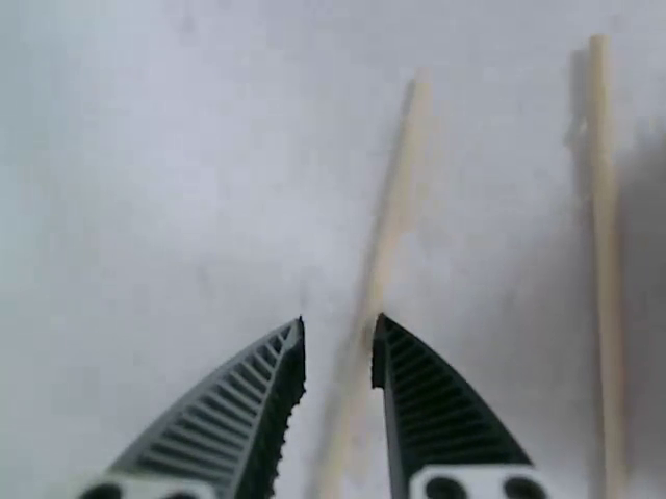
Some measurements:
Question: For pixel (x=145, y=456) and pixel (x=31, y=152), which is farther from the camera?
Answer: Pixel (x=31, y=152).

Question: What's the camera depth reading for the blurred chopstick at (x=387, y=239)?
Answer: About 139 millimeters.

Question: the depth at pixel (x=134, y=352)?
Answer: About 149 millimeters.

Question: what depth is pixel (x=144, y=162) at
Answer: About 144 millimeters.

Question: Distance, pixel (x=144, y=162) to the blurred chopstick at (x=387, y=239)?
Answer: About 78 millimeters.

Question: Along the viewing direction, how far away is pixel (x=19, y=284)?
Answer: About 151 millimeters.

